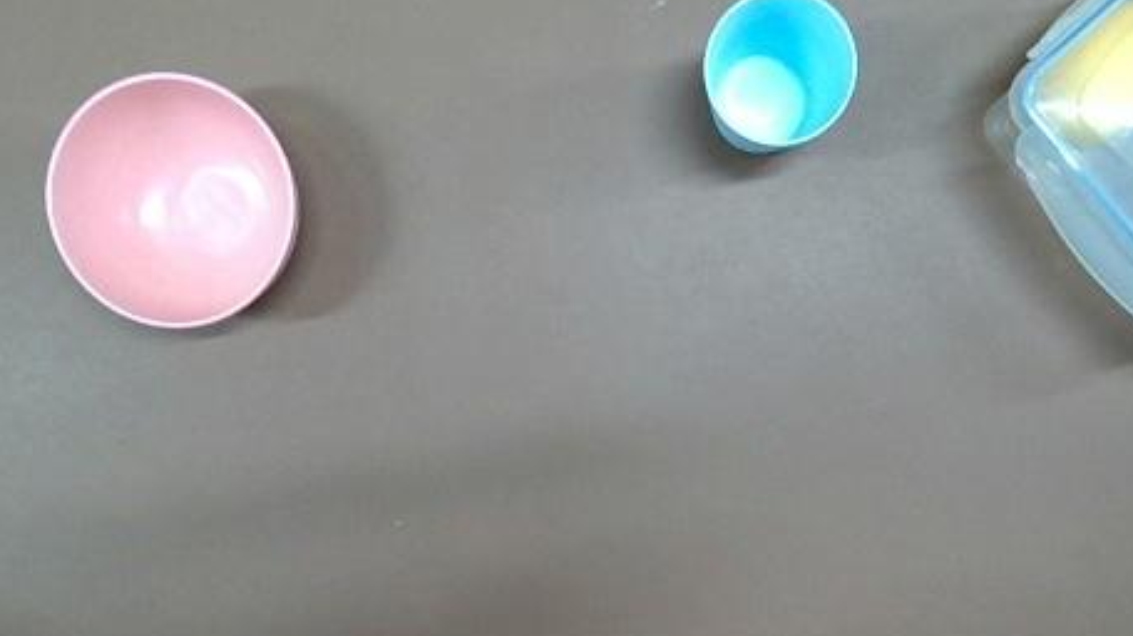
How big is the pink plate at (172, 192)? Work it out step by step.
True size ≈ 13.6 cm
Edge pixels: (85, 286), (255, 115)
Size in pixels = sqrt((255 - 85)^2 + (286 - 115)^2) = 241 px
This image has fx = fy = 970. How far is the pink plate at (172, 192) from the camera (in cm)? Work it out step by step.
Distance = focal length * true size / size in pixels = 970 * 13.6 / 241 = 54.7 cm
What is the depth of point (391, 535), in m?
0.596
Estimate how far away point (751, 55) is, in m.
0.544
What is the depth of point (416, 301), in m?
0.577
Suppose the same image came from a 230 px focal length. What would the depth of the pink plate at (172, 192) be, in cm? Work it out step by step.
Distance = focal length * true size / size in pixels = 230 * 13.6 / 241 = 13.0 cm
